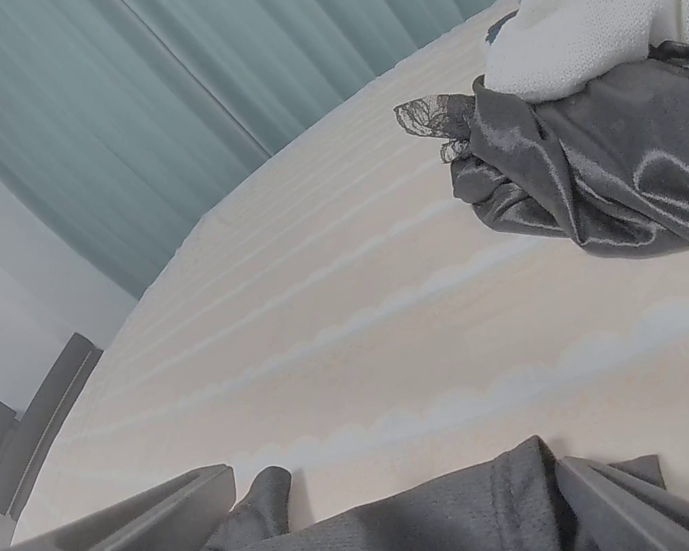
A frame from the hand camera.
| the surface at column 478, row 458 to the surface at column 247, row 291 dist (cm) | 33.7 |
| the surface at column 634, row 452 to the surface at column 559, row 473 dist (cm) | 2.8 |
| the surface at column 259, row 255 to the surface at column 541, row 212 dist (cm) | 37.6 |
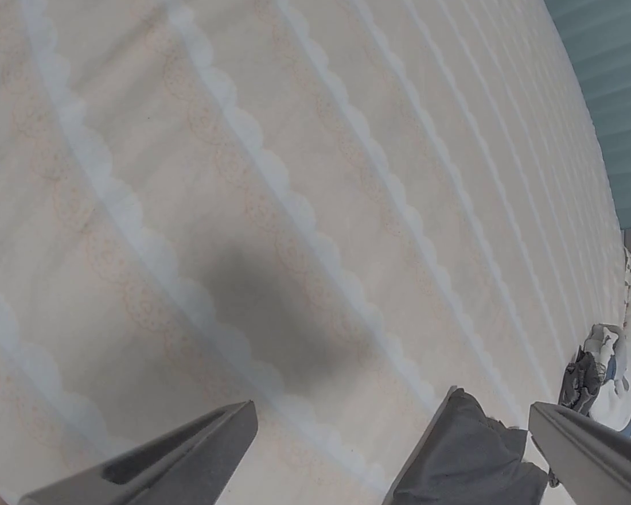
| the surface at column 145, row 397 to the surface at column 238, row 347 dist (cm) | 5.2 |
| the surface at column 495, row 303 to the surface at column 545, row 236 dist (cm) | 18.9 |
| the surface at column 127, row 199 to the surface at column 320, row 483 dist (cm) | 19.6 |
